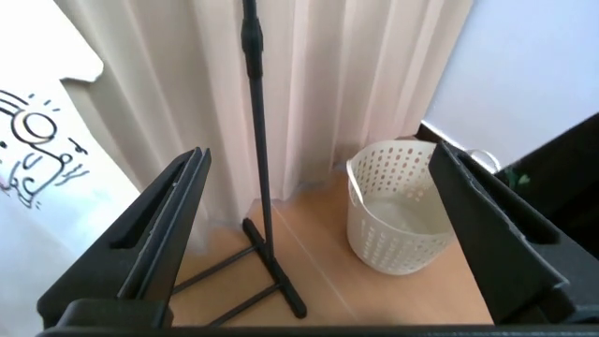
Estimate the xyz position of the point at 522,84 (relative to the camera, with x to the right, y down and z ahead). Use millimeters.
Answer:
(785, -284, 1052)

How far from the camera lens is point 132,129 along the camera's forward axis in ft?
2.161

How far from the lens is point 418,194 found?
1.173 meters

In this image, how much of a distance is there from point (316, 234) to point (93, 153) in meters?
0.833

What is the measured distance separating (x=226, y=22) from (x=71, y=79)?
0.321 meters

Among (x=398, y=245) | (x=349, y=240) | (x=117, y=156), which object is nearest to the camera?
(x=117, y=156)

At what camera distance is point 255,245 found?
1107 mm

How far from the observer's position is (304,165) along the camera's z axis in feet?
4.013

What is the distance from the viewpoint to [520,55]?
3.350 feet

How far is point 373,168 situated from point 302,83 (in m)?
0.418

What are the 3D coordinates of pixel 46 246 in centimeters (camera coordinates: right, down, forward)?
(-36.0, 11.6, 43.8)

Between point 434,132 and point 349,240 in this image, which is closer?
point 349,240

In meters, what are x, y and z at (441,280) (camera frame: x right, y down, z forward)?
(0.500, 0.392, 1.047)

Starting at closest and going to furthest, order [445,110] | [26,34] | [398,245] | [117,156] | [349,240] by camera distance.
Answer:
[26,34] → [117,156] → [398,245] → [349,240] → [445,110]

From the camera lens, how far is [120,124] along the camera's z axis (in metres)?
0.647

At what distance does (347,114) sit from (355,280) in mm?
594

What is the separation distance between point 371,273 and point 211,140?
2.285 ft

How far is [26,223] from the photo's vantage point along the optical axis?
40.7cm

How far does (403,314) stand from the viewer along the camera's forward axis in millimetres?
970

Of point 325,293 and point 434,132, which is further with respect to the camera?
point 434,132

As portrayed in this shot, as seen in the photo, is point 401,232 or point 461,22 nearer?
point 401,232

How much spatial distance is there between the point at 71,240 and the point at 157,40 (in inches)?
16.48

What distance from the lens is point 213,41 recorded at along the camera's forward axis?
0.663 meters
